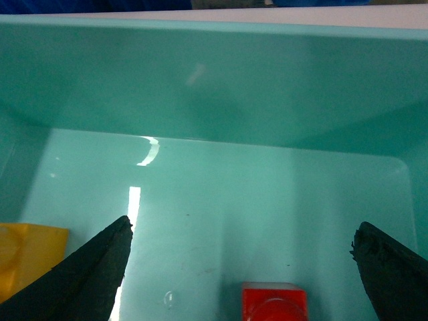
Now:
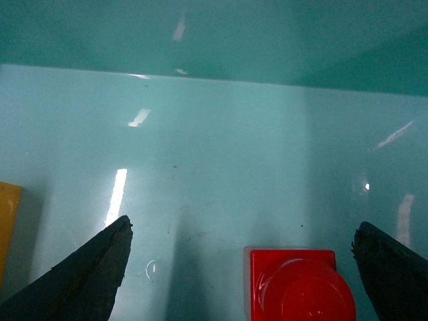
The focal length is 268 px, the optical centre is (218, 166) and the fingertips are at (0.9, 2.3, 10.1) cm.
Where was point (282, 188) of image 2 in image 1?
[274, 233]
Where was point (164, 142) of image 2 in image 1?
[179, 193]
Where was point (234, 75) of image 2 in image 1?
[236, 138]
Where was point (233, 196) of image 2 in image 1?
[234, 240]
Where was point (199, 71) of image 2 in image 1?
[208, 137]
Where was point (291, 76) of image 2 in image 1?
[287, 140]
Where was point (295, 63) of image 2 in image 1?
[292, 129]
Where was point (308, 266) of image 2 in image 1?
[282, 304]
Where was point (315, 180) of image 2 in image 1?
[300, 226]
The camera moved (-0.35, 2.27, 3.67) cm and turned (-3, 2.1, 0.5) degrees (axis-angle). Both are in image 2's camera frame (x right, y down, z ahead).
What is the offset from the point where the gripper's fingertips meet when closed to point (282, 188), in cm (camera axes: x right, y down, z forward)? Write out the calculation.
Match in image 1: (274, 233)
Lens distortion: small
With the camera's turn undone = (274, 233) rotated by (3, -2.1, -0.5) degrees = (264, 217)
Parallax in y = 217 - 188 = 29 px
Pixels from centre = 217 - 166 = 51 px
Depth = (focal length × move down - pixels from centre × move ahead) / parallax = (268 × 2.27 - 51 × 3.67) / 29 = (608.36 - 187.17) / 29 = 421.19 / 29 = 14.5 cm
Right of the camera = (x - centre x) × depth / focal length = (282 - 218) × 14.5 / 268 = 3.5 cm
Down from the camera = (y - centre y) × depth / focal length = (188 - 166) × 14.5 / 268 = 1.2 cm
From the fingertips = (right, down, depth) - fingertips = (3.5, 1.2, 14.5) - (0.9, 2.3, 10.1) = (2.6, -1.1, 4.4) cm
Is that point where the fingertips would close? no
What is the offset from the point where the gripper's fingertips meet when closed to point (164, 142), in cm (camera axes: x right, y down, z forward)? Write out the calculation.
Match in image 1: (179, 193)
Lens distortion: small
With the camera's turn undone = (179, 193) rotated by (3, -2.1, -0.5) degrees = (169, 179)
Parallax in y = 179 - 142 = 37 px
Pixels from centre = 179 - 166 = 13 px
Depth = (focal length × move down - pixels from centre × move ahead) / parallax = (268 × 2.27 - 13 × 3.67) / 37 = (608.36 - 47.71) / 37 = 560.65 / 37 = 15.2 cm
Right of the camera = (x - centre x) × depth / focal length = (164 - 218) × 15.2 / 268 = -3.1 cm
Down from the camera = (y - centre y) × depth / focal length = (142 - 166) × 15.2 / 268 = -1.4 cm
From the fingertips = (right, down, depth) - fingertips = (-3.1, -1.4, 15.2) - (0.9, 2.3, 10.1) = (-4.0, -3.7, 5.1) cm
Is that point where the fingertips would close? no
